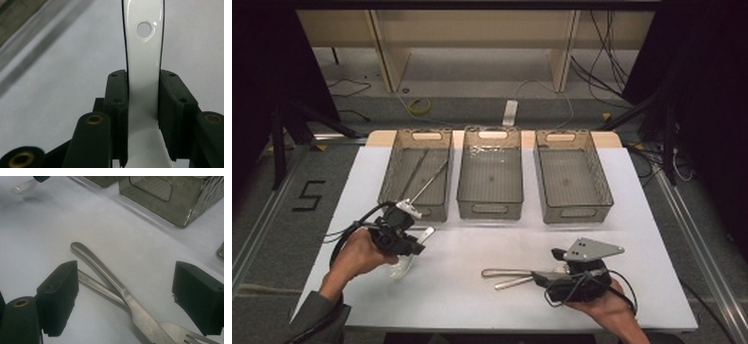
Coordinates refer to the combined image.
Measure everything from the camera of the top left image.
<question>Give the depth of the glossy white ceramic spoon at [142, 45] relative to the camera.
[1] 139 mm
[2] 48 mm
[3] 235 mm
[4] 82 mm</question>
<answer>[4] 82 mm</answer>
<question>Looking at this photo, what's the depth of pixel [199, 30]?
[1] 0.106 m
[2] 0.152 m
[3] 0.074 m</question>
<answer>[2] 0.152 m</answer>
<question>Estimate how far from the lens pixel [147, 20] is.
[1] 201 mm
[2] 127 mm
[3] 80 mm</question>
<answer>[3] 80 mm</answer>
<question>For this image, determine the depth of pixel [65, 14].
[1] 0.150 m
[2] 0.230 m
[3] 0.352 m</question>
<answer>[1] 0.150 m</answer>
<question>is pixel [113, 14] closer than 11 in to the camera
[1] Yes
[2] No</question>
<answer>[1] Yes</answer>
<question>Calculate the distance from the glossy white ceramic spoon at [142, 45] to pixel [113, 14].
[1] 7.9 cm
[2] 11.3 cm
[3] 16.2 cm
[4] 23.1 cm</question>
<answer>[1] 7.9 cm</answer>
